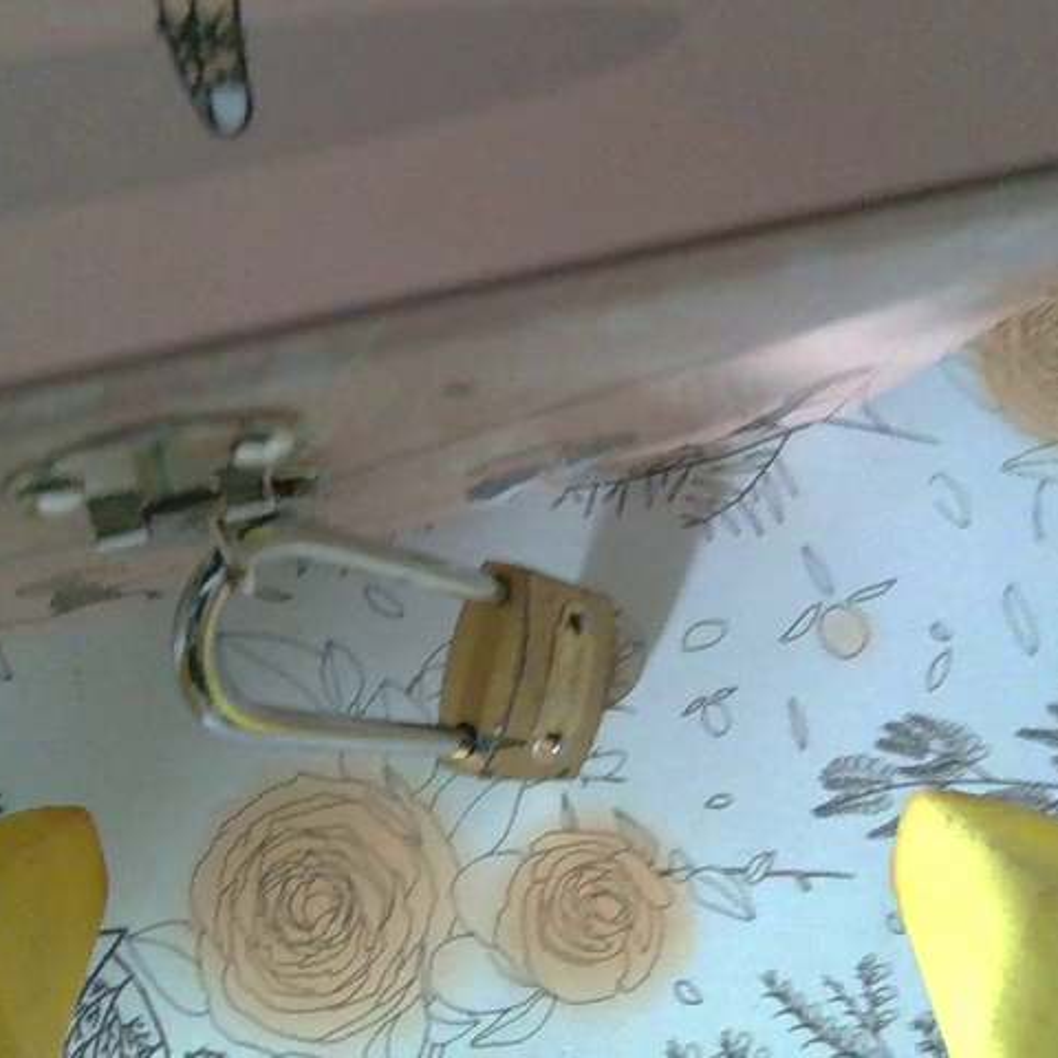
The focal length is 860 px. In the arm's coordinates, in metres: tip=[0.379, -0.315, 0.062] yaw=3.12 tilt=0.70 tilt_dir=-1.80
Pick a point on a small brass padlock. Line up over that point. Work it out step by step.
Small brass padlock: at (525, 693)
Where the gripper would land: (450, 810)
Gap right in the image ≈ 0.009 m
Gap up in the image ≈ 0.018 m
Image right, in the arm's axes = (cos(yaw), sin(yaw)) = (cos(3.12), sin(3.12)) = (-1.000, 0.022)
Image up, in the arm's axes = (-sin(yaw), cos(yaw)) = (-0.022, -1.000)
Move = gap right * image right + gap up * image up = 0.009 * (-1.000, 0.022) + 0.018 * (-0.022, -1.000) = (-0.009, -0.018) m
Goal = tip + move = (0.379, -0.315) + (-0.009, -0.018) = (0.370, -0.333) m
Length of the move = sqrt((-0.009)^2 + (-0.018)^2) = 0.02012 m
Lined up to begin with (within 0.02 m)? 0.02012 >= 0.02, so no
